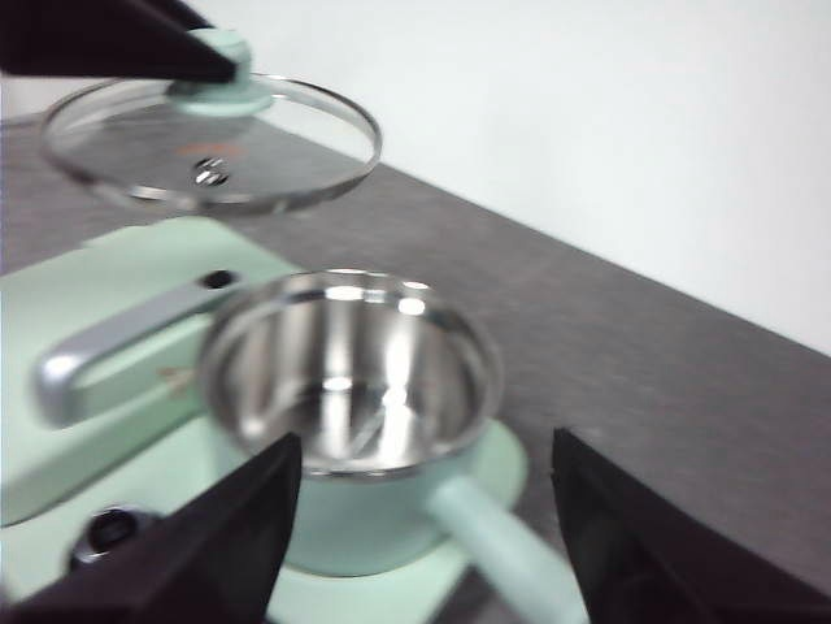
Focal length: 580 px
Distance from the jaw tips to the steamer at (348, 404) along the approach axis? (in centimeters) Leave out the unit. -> 22.1
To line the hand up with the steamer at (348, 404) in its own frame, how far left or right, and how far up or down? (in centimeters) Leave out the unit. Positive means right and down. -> (-5.0, 11.9)
